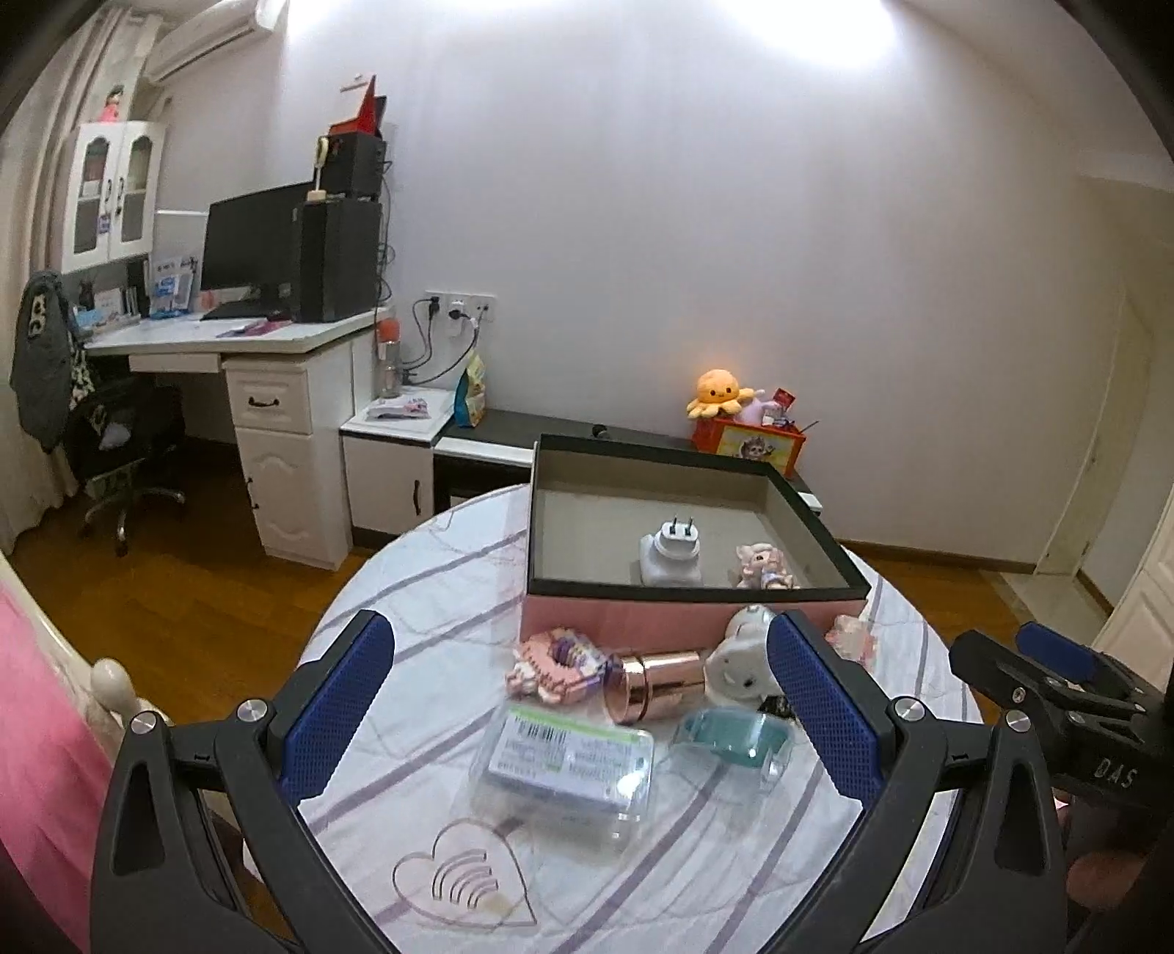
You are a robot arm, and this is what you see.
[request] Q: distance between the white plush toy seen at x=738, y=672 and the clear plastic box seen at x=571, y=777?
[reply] about 0.123 m
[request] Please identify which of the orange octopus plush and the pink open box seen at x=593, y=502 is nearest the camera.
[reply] the pink open box
